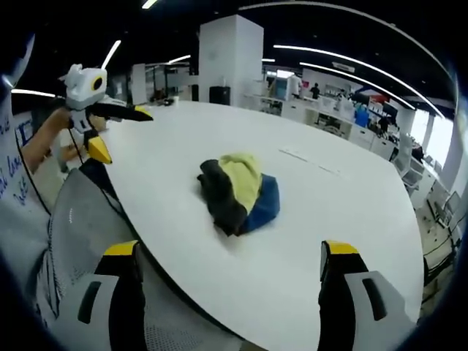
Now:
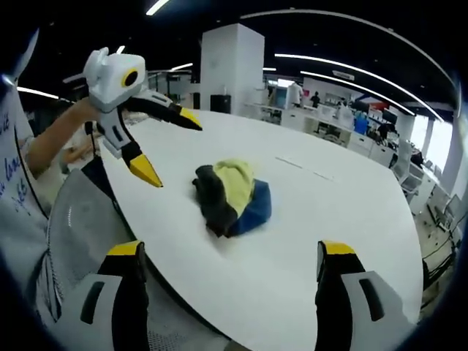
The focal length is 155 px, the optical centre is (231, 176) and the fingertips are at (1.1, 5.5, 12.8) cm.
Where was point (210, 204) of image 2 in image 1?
[217, 201]
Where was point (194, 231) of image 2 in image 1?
[201, 229]
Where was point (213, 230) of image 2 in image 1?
[221, 228]
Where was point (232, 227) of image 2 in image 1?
[243, 225]
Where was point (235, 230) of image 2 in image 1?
[244, 228]
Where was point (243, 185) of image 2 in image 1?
[250, 180]
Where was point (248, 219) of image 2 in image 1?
[257, 216]
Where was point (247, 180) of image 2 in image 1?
[255, 175]
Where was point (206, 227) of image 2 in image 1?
[214, 225]
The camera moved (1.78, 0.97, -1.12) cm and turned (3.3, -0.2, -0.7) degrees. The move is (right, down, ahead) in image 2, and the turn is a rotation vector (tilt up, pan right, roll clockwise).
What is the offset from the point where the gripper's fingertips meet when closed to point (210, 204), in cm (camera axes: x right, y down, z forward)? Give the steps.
Match in image 1: (217, 201)
Lens distortion: small
With the camera's turn undone = (217, 201) rotated by (-3.3, 0.2, 0.7) degrees = (217, 210)
Shift in x = 217 - 210 = 7 px, too small to triangulate
Depth: about 33.9 cm
Right of the camera: about -4.7 cm
Down from the camera: about 6.3 cm
From the fingertips = (right, down, depth) - fingertips = (-4.7, 6.3, 33.9) - (1.1, 5.5, 12.8) = (-5.8, 0.8, 21.1) cm
Between the fingers? no
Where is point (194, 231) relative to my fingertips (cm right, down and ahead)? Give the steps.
Match in image 1: (201, 229)
Lens distortion: small
With the camera's turn undone = (201, 229) rotated by (-3.3, 0.2, 0.7) degrees = (200, 239)
Shift in y = 239 - 231 = 8 px, too small to triangulate
Depth: about 30.5 cm
Right of the camera: about -7.8 cm
Down from the camera: about 11.6 cm
From the fingertips = (right, down, depth) - fingertips = (-7.8, 11.6, 30.5) - (1.1, 5.5, 12.8) = (-8.9, 6.1, 17.7) cm
Between the fingers? no
